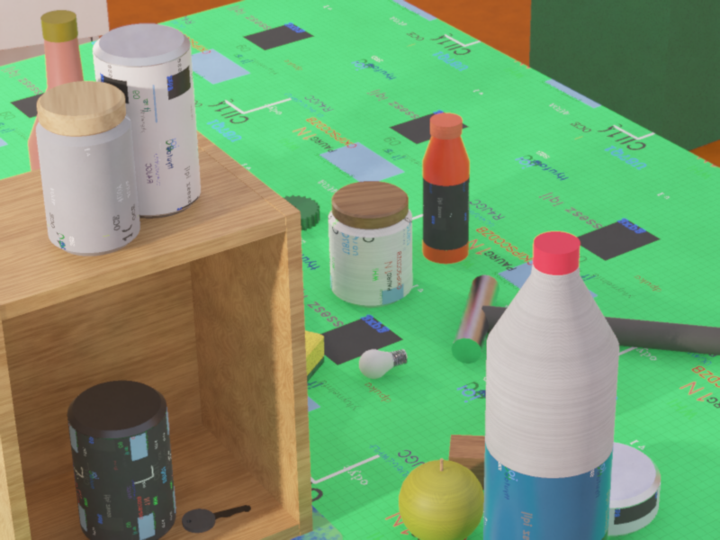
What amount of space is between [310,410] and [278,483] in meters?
0.148

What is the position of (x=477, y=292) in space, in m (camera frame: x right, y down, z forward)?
(0.107, 0.020, 1.719)

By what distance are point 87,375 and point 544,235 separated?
43.6cm

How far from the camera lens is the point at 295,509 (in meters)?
1.454

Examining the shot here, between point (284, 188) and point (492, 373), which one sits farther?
point (284, 188)

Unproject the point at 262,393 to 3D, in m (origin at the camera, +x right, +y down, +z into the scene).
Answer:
(-0.075, 0.095, 1.445)

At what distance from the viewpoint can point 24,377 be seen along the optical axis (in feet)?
4.778

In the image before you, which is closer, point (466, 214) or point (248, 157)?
point (466, 214)

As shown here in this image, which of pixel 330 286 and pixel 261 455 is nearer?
pixel 261 455

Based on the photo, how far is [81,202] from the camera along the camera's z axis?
4.095 feet

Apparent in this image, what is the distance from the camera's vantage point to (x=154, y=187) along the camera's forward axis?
1.303 metres

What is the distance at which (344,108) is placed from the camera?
2118 mm

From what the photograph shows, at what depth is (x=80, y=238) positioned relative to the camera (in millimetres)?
1262

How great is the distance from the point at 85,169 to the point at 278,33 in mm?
1092

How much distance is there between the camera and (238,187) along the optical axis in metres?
1.357

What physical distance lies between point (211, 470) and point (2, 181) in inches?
11.91

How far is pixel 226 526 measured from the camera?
145.4 centimetres

